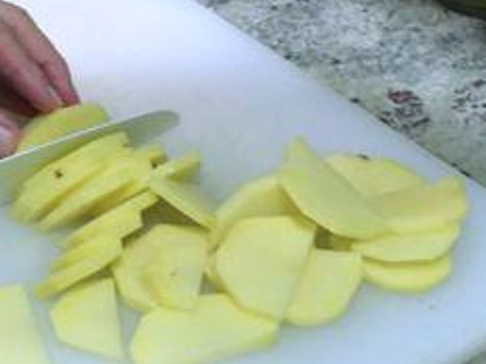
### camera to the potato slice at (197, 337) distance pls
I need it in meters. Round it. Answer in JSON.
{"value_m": 0.76}

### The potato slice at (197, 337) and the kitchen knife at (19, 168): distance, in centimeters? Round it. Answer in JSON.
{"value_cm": 13}

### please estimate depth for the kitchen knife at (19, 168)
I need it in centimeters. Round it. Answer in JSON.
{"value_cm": 84}

